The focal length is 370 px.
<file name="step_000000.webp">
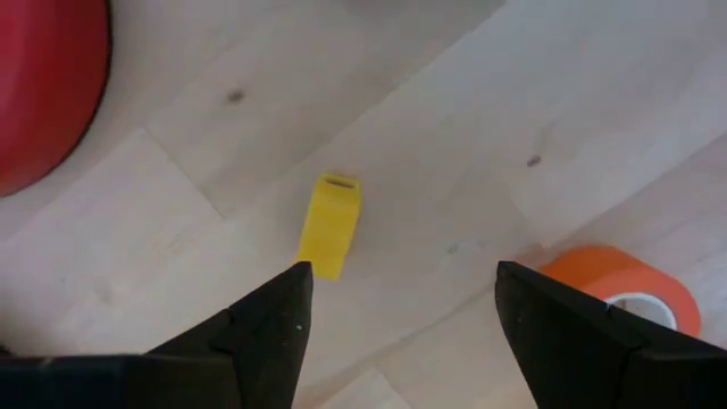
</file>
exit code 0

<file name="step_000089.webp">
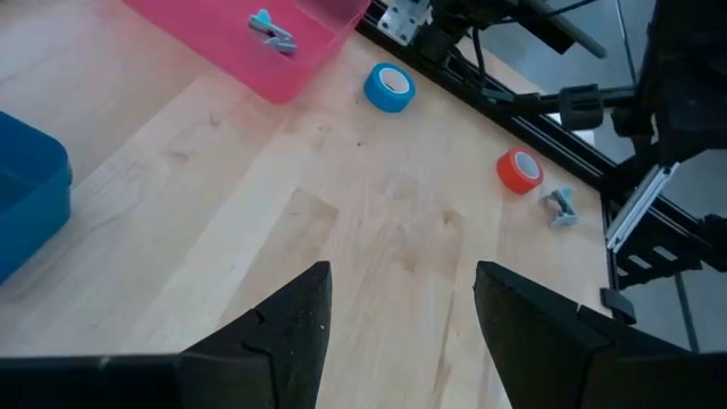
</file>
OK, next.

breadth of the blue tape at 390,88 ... 6.1 centimetres
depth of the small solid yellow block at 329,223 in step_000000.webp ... 12.2 centimetres
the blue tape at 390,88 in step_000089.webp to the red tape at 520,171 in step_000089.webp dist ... 20.1 centimetres
